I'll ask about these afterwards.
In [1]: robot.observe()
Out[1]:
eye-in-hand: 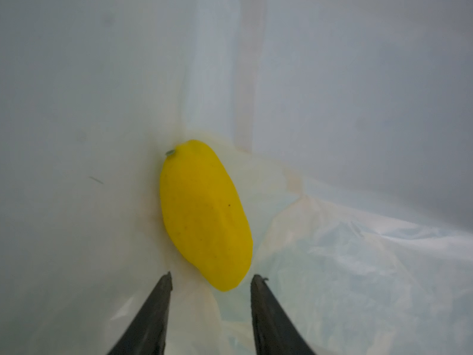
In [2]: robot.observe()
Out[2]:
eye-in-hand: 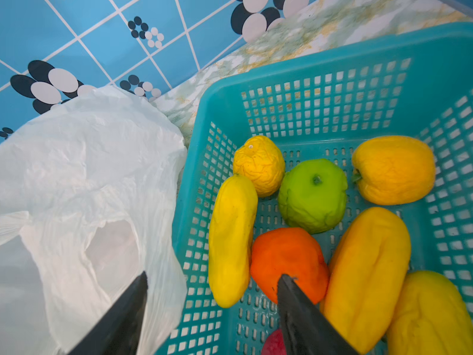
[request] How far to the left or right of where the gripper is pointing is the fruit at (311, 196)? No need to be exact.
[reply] right by 4 inches
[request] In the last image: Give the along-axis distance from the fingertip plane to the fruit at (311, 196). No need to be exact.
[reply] 4 inches
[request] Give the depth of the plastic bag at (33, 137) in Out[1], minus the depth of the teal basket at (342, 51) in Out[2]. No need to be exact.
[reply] -4 inches
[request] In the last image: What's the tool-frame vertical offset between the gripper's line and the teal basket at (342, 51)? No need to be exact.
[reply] up by 4 inches
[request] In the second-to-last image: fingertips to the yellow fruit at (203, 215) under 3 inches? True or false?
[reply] true
